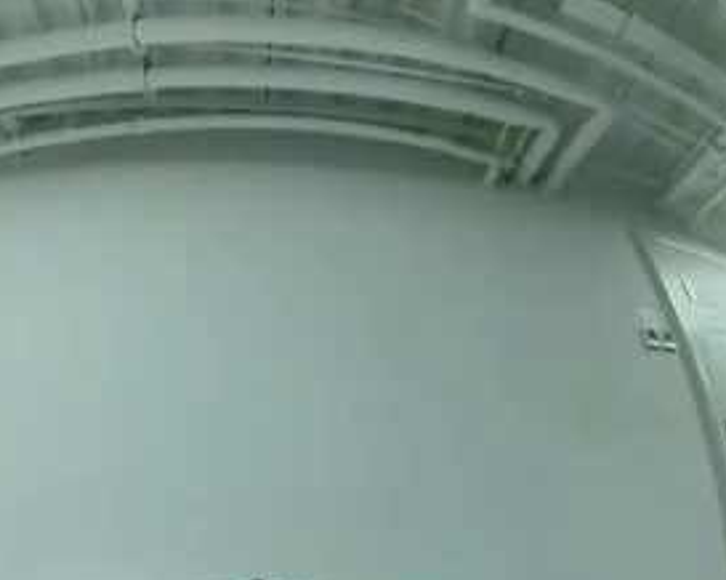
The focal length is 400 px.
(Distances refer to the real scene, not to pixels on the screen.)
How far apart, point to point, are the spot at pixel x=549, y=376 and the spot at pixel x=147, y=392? 120.4 centimeters
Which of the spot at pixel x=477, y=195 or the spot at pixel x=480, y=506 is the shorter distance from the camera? the spot at pixel x=480, y=506
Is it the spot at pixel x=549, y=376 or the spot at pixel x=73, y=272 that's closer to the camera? the spot at pixel x=73, y=272
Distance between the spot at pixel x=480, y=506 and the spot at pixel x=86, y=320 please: 120.7 centimeters
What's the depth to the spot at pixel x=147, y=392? 89.9 centimeters
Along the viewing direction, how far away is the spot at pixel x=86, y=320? 97.3 centimeters
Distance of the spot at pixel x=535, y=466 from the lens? 106.5 centimeters
